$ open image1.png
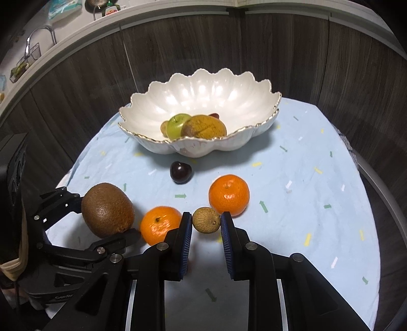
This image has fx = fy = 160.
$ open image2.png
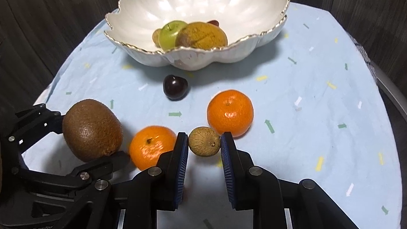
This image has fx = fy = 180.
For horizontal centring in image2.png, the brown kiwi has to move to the right.
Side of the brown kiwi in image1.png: left.
